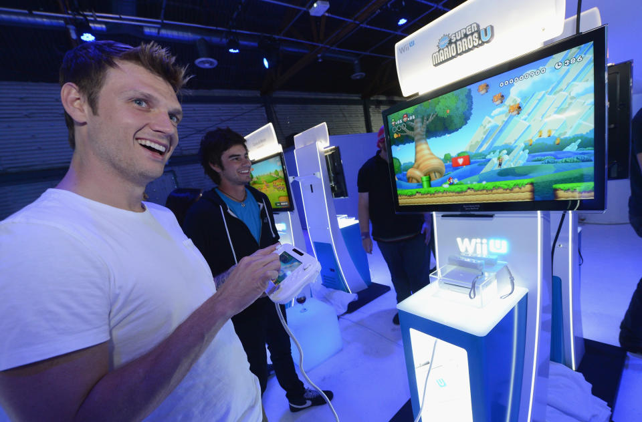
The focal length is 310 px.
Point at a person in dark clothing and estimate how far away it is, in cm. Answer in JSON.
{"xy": [237, 240], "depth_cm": 155.7}
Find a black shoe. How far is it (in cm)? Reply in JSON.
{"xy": [309, 400], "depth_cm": 179.2}
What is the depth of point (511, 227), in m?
1.194
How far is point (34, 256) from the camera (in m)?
0.617
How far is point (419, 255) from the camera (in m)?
2.195
